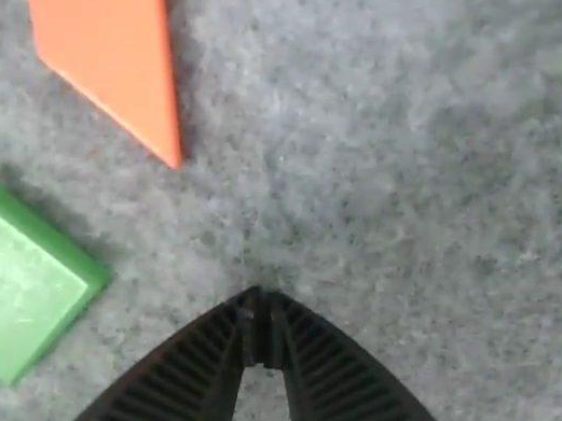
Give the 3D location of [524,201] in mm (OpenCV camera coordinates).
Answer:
(60, -2, 119)

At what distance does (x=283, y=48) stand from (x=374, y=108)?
25 mm

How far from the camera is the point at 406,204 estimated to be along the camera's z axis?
0.118 meters

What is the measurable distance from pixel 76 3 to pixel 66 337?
3.05 inches

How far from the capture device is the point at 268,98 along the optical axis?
0.370 feet

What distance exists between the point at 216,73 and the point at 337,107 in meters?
0.028

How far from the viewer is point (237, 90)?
11.2cm

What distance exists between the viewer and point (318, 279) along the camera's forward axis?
0.121 meters

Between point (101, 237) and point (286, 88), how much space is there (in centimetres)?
5.6

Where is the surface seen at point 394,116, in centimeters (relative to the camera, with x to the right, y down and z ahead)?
(2.7, -2.2, 11.4)

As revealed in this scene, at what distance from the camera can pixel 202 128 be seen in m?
0.114

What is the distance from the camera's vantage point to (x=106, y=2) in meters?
0.100

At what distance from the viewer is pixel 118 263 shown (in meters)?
0.119

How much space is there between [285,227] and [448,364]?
0.190 ft

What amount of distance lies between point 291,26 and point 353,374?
76 mm

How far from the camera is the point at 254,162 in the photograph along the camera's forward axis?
0.378 ft

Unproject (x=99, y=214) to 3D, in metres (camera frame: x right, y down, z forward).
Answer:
(-0.043, 0.001, 0.117)

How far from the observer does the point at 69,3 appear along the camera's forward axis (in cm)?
10.0
